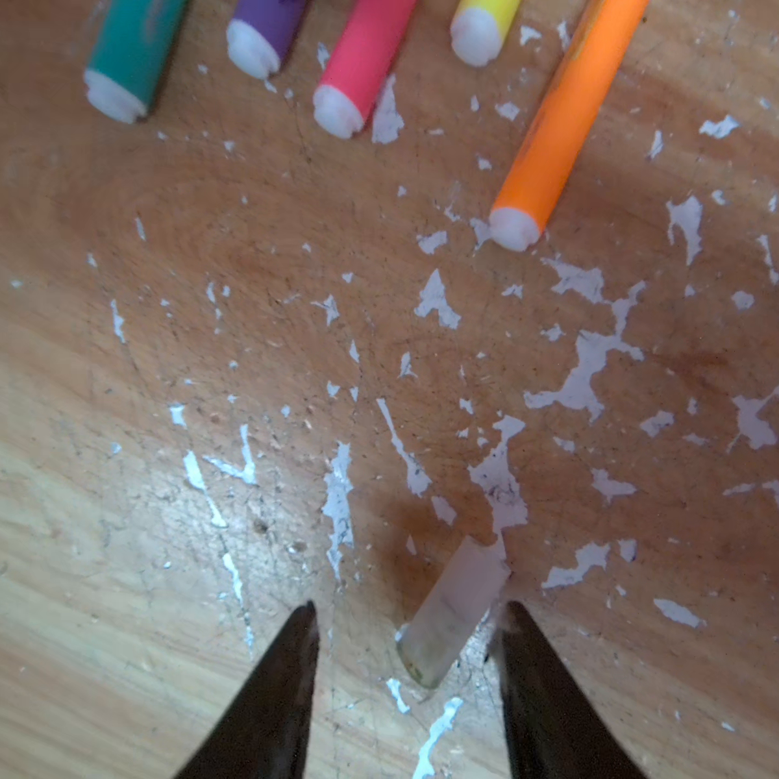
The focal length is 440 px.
[request] Counting pixel columns from the left edge, does the purple pen @ 261,30 come after the middle column?
[reply] No.
[request] If the hand sits mid-frame, which side of it, right or left, has less room to spare because of the purple pen @ 261,30?
[reply] Left.
